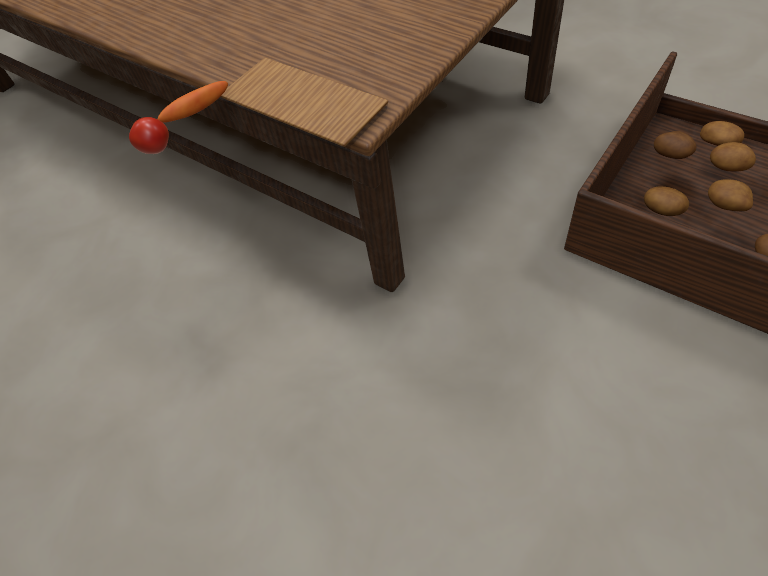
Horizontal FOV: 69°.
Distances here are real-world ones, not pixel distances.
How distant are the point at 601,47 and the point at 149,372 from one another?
2.742 meters

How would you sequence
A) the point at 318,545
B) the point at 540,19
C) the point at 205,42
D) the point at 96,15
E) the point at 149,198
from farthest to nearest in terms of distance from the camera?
1. the point at 149,198
2. the point at 540,19
3. the point at 96,15
4. the point at 205,42
5. the point at 318,545

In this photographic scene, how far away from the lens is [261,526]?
1.759 metres

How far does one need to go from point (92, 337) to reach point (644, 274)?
2.172 m

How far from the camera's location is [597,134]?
8.512ft

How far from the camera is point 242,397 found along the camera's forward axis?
2023 mm

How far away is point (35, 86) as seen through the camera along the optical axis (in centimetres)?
335.9

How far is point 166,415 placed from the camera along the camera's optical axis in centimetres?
201.6

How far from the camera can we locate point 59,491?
189.7 cm

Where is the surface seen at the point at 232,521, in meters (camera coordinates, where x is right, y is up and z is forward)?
(-0.484, -0.747, 1.778)

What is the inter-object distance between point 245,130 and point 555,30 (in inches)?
58.45

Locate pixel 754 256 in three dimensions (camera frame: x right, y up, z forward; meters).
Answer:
(1.160, 0.099, 1.741)

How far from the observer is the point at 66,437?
2.010 meters

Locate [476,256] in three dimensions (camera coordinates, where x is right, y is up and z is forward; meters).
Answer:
(0.378, 0.129, 2.269)

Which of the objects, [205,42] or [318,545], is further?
[205,42]

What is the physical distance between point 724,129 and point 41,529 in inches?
110.17

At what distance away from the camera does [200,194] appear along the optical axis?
2.659m

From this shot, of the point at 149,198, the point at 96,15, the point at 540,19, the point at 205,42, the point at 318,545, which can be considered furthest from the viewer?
the point at 149,198

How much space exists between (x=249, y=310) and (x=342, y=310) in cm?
38.2

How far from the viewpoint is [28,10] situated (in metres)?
2.247

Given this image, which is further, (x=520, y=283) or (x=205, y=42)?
(x=520, y=283)

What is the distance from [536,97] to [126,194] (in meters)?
2.065

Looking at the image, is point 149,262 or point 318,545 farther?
point 149,262
